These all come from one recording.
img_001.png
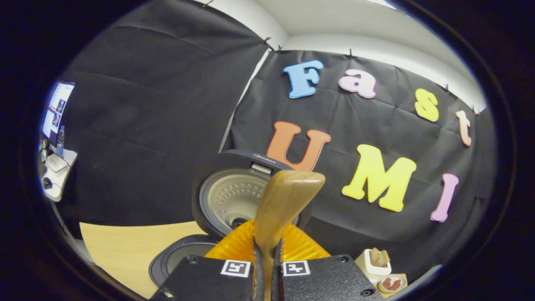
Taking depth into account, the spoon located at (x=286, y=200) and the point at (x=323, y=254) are 5.1 cm apart.
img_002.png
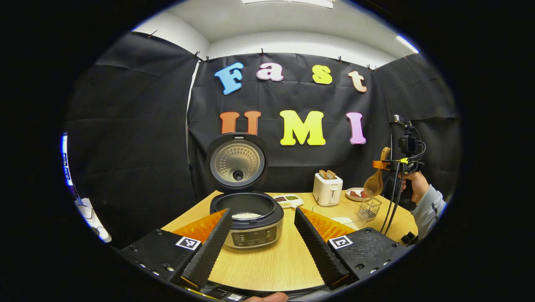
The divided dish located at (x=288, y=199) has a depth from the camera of 68.5 cm.
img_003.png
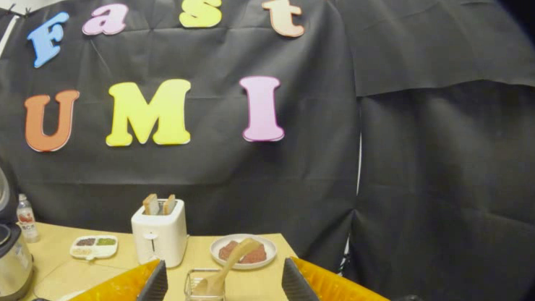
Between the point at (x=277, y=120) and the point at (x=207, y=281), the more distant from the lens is the point at (x=277, y=120).
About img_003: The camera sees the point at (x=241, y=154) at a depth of 89.9 cm.
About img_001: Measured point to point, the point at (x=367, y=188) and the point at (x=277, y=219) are 70.3 cm apart.
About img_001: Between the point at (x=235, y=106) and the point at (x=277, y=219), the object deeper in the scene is the point at (x=235, y=106).
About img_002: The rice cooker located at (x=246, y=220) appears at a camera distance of 29.7 cm.
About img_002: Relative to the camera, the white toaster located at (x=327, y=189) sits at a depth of 57.1 cm.
